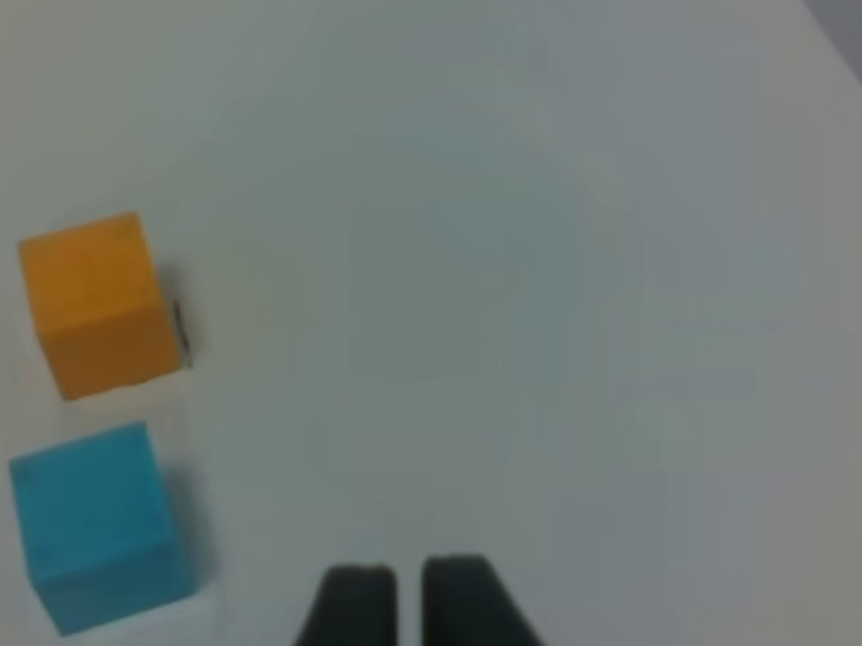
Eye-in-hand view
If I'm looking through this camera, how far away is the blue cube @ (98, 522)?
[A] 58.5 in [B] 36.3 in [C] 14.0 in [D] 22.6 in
C
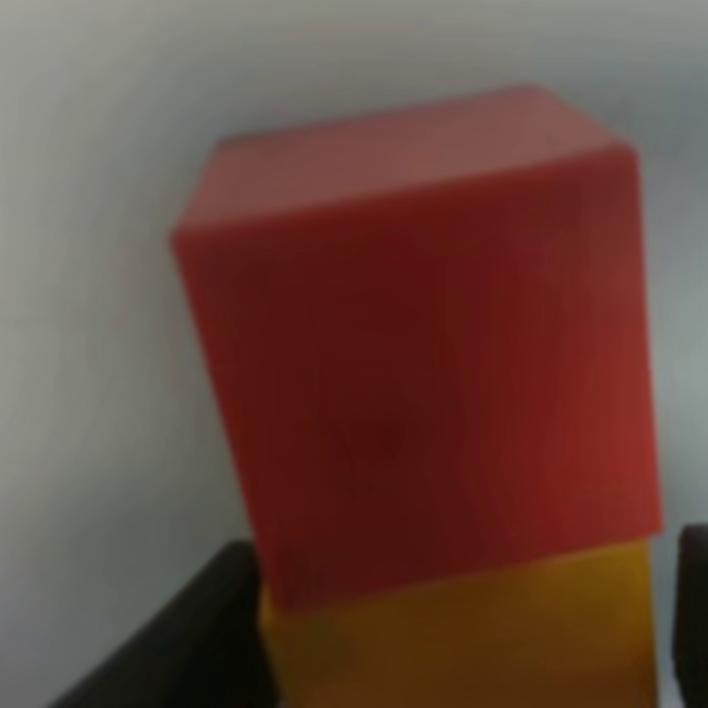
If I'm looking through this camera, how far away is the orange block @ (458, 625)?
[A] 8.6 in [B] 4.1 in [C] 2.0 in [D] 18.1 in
B
